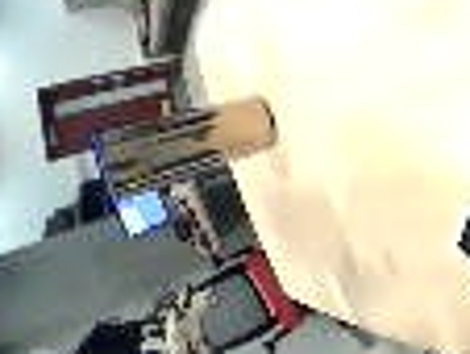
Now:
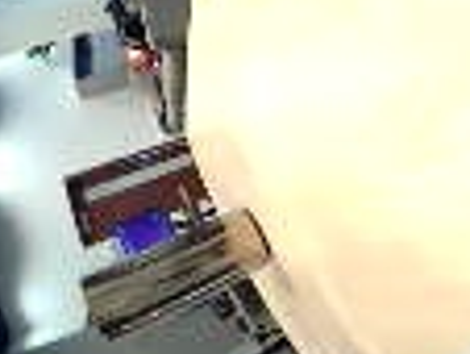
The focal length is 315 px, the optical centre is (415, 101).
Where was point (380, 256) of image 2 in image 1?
[396, 106]
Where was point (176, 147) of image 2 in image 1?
[151, 72]
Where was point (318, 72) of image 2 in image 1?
out of view
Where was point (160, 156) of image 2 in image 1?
[136, 77]
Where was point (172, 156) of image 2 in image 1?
[145, 80]
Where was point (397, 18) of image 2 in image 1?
out of view
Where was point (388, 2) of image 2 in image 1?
out of view
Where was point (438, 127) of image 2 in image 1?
[462, 5]
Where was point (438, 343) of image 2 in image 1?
[426, 179]
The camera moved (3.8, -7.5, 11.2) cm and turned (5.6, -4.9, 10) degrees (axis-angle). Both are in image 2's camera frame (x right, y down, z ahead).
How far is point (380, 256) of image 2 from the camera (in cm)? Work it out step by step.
Match in image 1: (396, 106)
Lens distortion: too large to triangulate
Depth by eye ≈ 21.7 cm
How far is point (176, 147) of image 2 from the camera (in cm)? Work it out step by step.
Match in image 1: (151, 72)
Lens distortion: too large to triangulate
Depth by eye ≈ 318.8 cm
